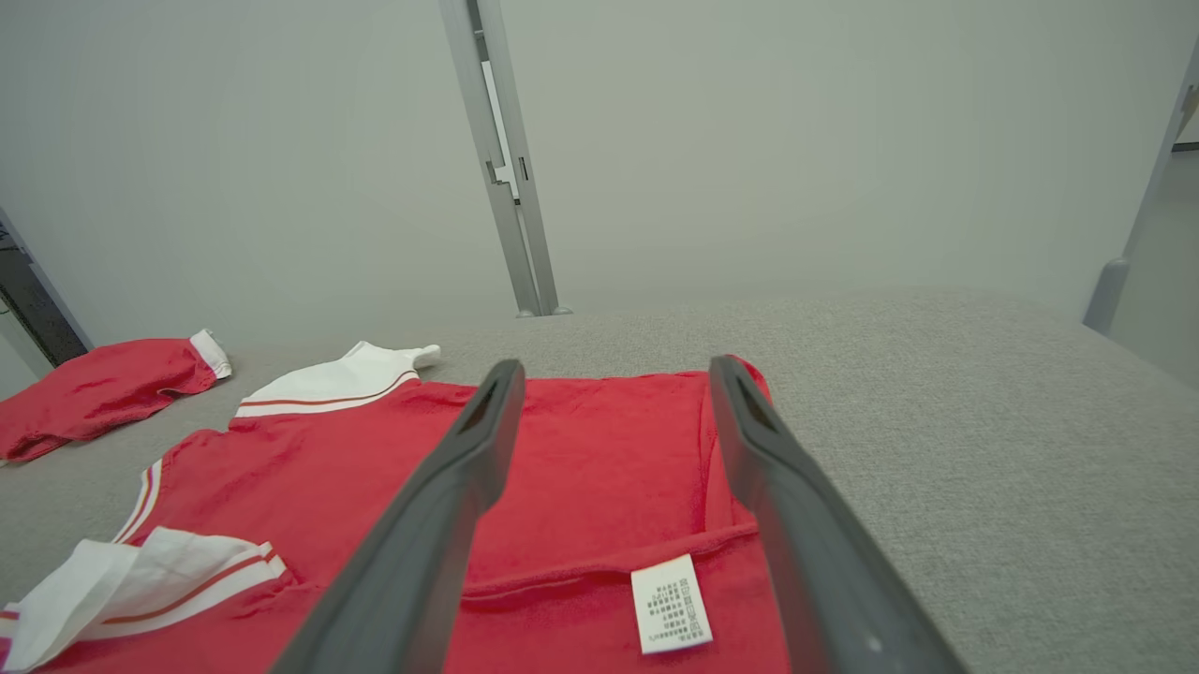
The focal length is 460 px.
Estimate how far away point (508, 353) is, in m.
0.432
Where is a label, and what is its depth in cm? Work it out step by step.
Pixel: (669, 603)
Edge pixels: (635, 615), (701, 597)
Size in the image = sqrt((701 - 635)^2 + (615 - 597)^2) = 68 px
Real size: about 2.6 cm
Distance from the camera = focal length * real size / size in the image = 460 * 2.6 / 68 = 17.6 cm
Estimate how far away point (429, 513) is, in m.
0.069
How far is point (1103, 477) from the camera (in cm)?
23.1
